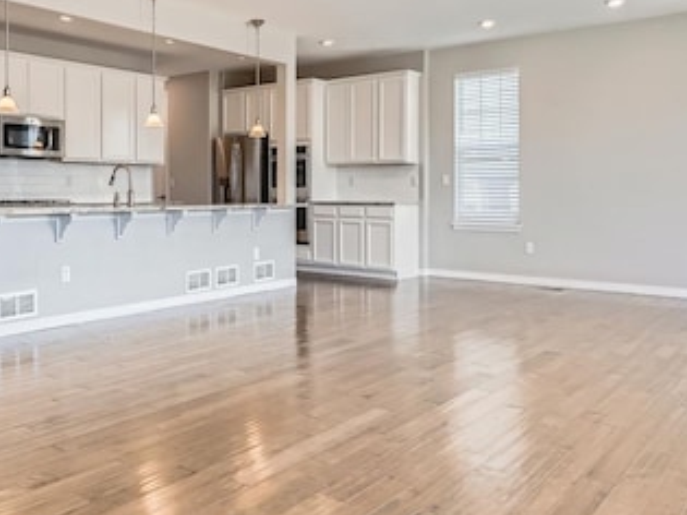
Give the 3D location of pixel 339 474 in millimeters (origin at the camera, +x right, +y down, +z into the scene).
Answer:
(-25, 800, 2702)

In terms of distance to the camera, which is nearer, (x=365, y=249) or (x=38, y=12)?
(x=38, y=12)

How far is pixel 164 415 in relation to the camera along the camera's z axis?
331 cm

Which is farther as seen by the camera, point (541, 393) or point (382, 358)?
point (382, 358)

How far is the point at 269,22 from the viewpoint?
6.87 metres

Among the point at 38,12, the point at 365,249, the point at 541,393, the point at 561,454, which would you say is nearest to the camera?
the point at 561,454

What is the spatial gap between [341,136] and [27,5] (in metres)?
4.71

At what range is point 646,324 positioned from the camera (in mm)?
5700

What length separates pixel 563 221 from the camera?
770cm

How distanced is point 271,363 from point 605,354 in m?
2.15

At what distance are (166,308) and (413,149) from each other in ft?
12.8

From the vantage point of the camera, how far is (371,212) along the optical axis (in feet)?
27.2

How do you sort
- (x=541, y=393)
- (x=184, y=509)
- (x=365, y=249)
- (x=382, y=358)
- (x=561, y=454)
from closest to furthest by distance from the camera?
(x=184, y=509), (x=561, y=454), (x=541, y=393), (x=382, y=358), (x=365, y=249)

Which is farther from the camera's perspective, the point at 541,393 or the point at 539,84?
the point at 539,84

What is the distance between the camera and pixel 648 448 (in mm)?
3076

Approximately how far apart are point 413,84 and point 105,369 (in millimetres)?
5626

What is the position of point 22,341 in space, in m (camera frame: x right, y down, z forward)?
(-2.24, 0.57, 4.78)

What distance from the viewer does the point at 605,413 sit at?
3498mm

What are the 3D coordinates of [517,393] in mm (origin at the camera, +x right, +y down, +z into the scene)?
(894, 689, 3770)

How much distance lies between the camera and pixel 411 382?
12.9 ft

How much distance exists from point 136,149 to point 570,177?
4.76m

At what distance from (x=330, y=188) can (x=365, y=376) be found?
5538 mm

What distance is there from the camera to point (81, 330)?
16.9 feet
